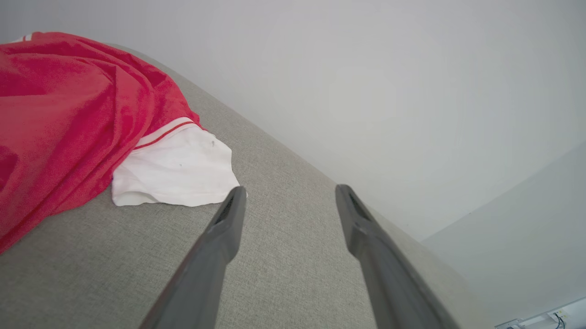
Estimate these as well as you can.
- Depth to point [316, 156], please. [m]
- 0.657 meters.
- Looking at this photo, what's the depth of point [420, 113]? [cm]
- 57.9 centimeters.
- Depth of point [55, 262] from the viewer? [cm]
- 14.8 centimeters.
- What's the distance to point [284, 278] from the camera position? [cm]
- 23.2 centimeters.
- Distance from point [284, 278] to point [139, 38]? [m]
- 0.589 meters.
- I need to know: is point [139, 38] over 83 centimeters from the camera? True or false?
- False.
